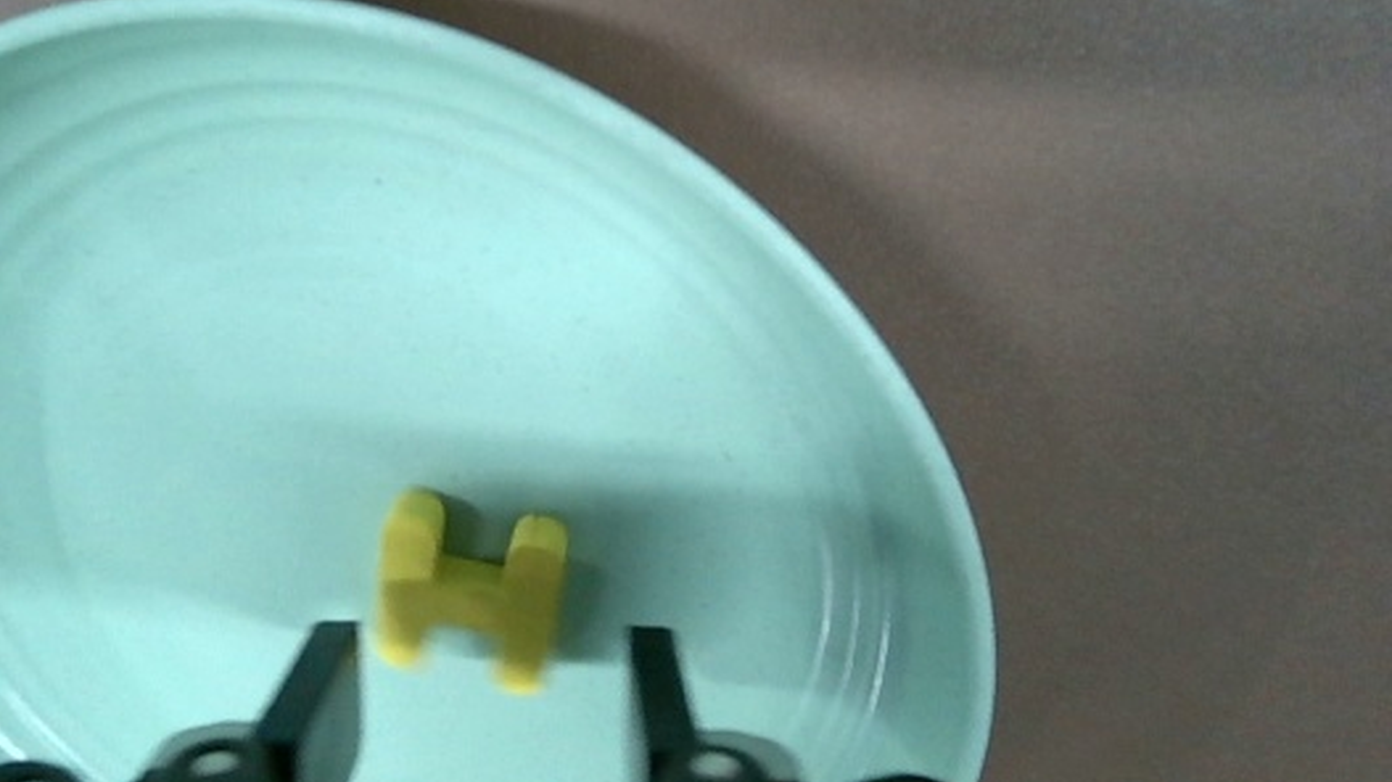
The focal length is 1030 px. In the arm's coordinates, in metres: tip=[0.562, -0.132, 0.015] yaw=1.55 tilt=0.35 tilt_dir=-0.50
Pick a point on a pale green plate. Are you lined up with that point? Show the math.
Pale green plate: at (99, 344)
Where the gripper would land: (493, 702)
Gap right in the picture ≈ -0.069 m
Gap up in the picture ≈ 0.054 m
Picture right, in the arm's axes = (cos(yaw), sin(yaw)) = (cos(1.55), sin(1.55)) = (0.021, 1.000)
Picture up, in the arm's axes = (-sin(yaw), cos(yaw)) = (-1.000, 0.021)
Move = gap right * picture right + gap up * picture up = -0.069 * (0.021, 1.000) + 0.054 * (-1.000, 0.021) = (-0.055, -0.068) m
Goal = tip + move = (0.562, -0.132) + (-0.055, -0.068) = (0.507, -0.200) m
Length of the move = sqrt((-0.055)^2 + (-0.068)^2) = 0.087 m
Lined up (within 0.02 m)? 0.087 >= 0.02, so no
